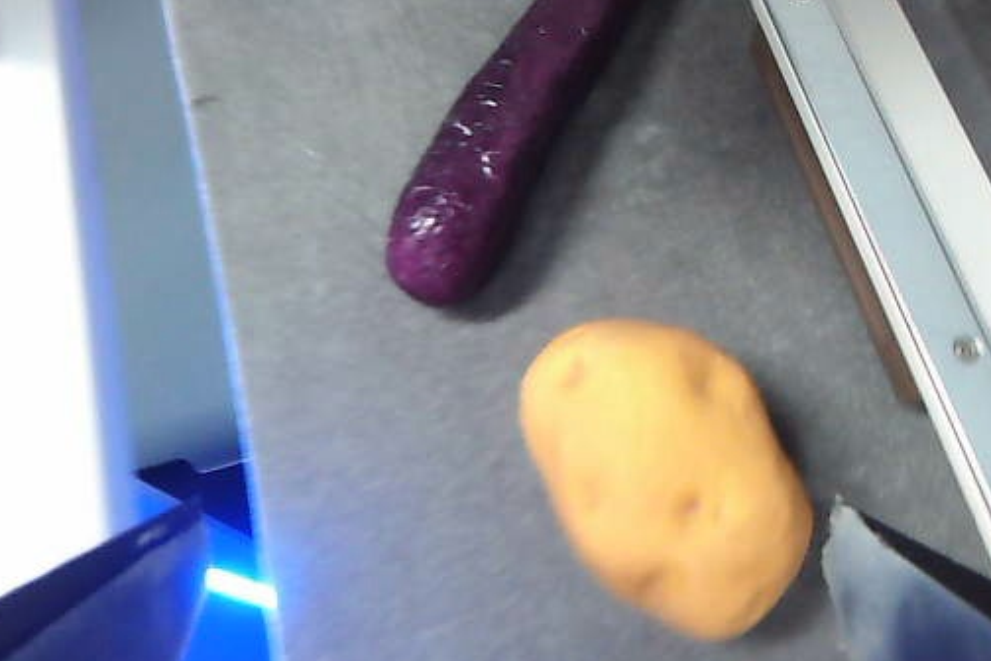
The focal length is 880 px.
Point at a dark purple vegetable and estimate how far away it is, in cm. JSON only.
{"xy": [459, 207], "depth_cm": 27.0}
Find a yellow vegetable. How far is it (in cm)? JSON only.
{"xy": [669, 475], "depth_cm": 22.1}
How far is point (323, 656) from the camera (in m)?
0.270
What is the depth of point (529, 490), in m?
0.278
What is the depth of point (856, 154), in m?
0.256
